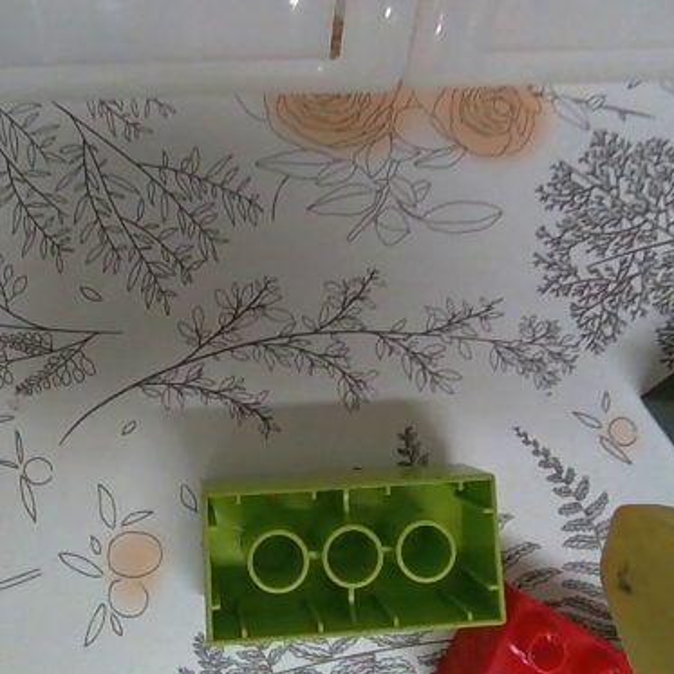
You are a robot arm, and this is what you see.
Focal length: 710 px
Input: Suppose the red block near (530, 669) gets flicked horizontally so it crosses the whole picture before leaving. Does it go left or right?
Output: left
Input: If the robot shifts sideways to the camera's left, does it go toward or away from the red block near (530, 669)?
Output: away from
